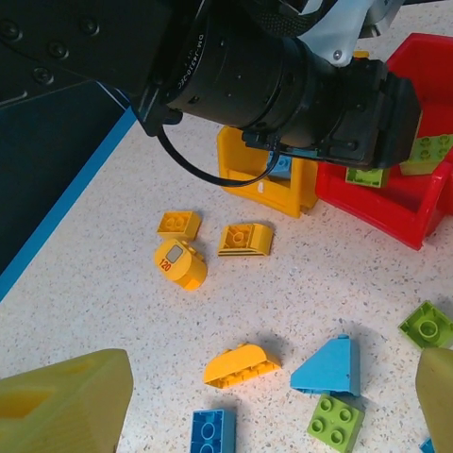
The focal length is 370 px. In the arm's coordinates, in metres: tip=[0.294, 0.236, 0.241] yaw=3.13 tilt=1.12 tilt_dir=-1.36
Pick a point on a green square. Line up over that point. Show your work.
Green square: pixel (335, 422)
Going straight down, the gripper lands at: (406, 445)
Gap right in the image ~ -0.044 m
Gap up in the image ~ 0.015 m
Image right, in the arm's axes = (cos(yaw), sin(yaw)) = (cos(3.13), sin(3.13)) = (-1.000, 0.012)
Image up, in the arm's axes = (-sin(yaw), cos(yaw)) = (-0.012, -1.000)
Move = gap right * image right + gap up * image up = -0.044 * (-1.000, 0.012) + 0.015 * (-0.012, -1.000) = (0.044, -0.016) m
Goal = tip + move = (0.294, 0.236) + (0.044, -0.016) = (0.338, 0.220) m
Length of the move = sqrt(0.044**2 + (-0.016)**2) = 0.047 m
Already lined up (within 0.02 m)? 0.047 >= 0.02, so no
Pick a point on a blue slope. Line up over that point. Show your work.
Blue slope: pixel (327, 368)
Going straight down, the gripper lands at: (406, 445)
Gap right in the image ~ -0.043 m
Gap up in the image ~ 0.052 m
Image right, in the arm's axes = (cos(yaw), sin(yaw)) = (cos(3.13), sin(3.13)) = (-1.000, 0.012)
Image up, in the arm's axes = (-sin(yaw), cos(yaw)) = (-0.012, -1.000)
Move = gap right * image right + gap up * image up = -0.043 * (-1.000, 0.012) + 0.052 * (-0.012, -1.000) = (0.042, -0.053) m
Goal = tip + move = (0.294, 0.236) + (0.042, -0.053) = (0.336, 0.183) m
Length of the move = sqrt(0.042**2 + (-0.053)**2) = 0.068 m
Already lined up (within 0.02 m)? 0.068 >= 0.02, so no
